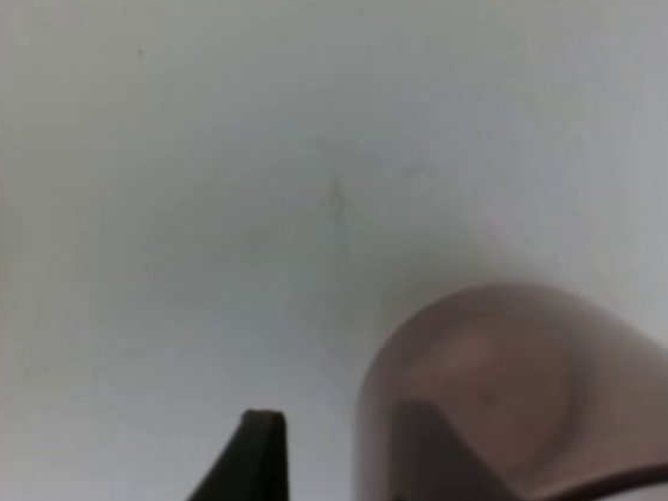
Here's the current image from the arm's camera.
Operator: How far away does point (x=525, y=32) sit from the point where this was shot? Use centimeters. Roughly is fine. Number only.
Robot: 17
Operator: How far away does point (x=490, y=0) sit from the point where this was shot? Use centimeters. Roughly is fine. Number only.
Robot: 17
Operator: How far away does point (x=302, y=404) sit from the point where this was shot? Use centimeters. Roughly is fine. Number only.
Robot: 19
